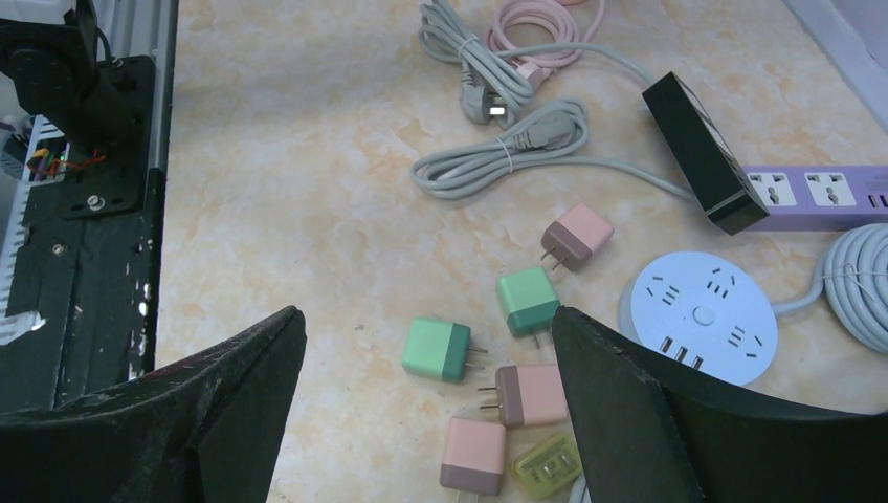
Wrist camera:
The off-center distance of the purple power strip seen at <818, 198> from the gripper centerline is 0.320 meters to the right.
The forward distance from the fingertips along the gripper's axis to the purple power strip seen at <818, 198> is 0.199 meters.
